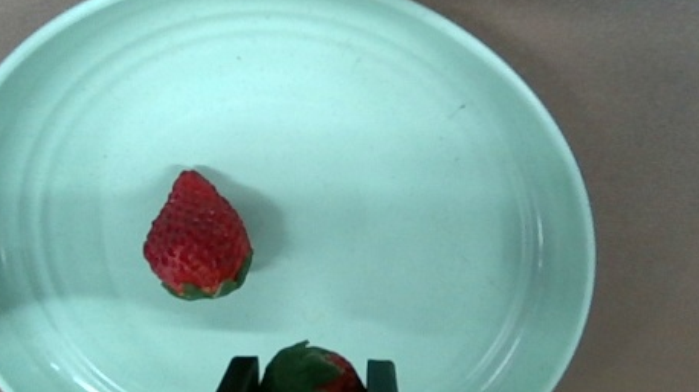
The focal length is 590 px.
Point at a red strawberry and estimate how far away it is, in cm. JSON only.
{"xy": [199, 249], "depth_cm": 17.1}
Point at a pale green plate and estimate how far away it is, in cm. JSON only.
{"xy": [402, 180], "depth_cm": 18.8}
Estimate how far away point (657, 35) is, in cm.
17.3
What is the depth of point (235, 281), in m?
0.178
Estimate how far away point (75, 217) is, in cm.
19.2
